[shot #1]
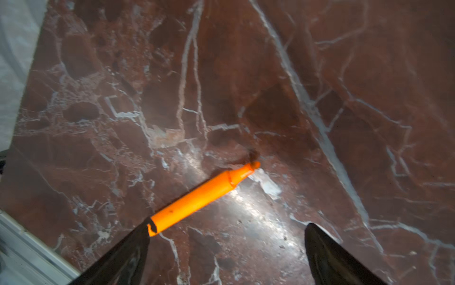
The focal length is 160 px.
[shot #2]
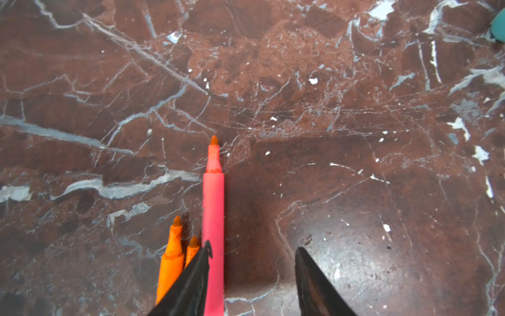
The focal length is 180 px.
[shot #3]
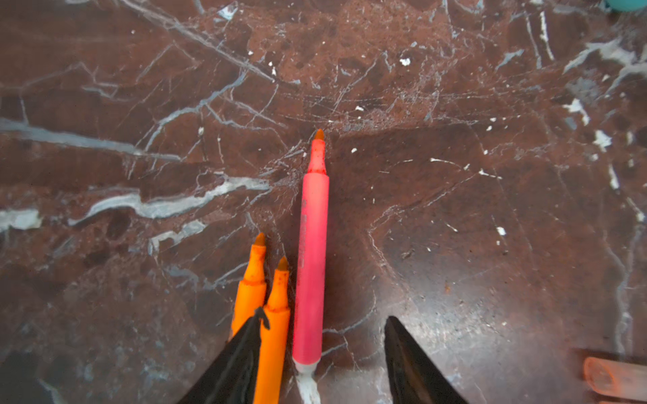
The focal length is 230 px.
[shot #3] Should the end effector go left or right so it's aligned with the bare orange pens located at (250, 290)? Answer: Should be left.
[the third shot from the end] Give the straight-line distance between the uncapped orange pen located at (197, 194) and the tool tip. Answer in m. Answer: I estimate 0.050 meters.
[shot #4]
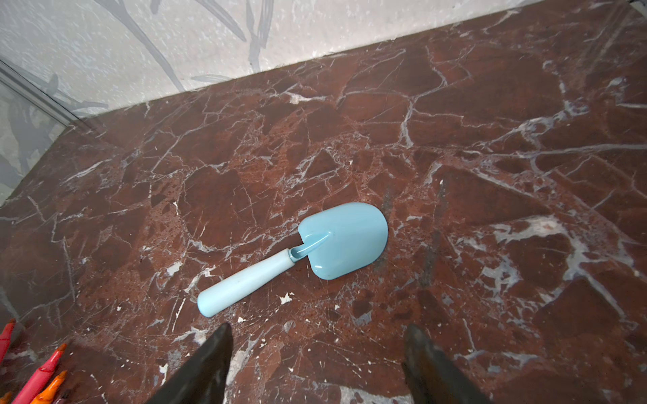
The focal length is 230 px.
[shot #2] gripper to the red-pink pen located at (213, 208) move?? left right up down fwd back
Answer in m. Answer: 0.026 meters to the left, 0.001 meters up and 0.036 meters forward.
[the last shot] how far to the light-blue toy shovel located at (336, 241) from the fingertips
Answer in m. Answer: The light-blue toy shovel located at (336, 241) is 0.129 meters away.
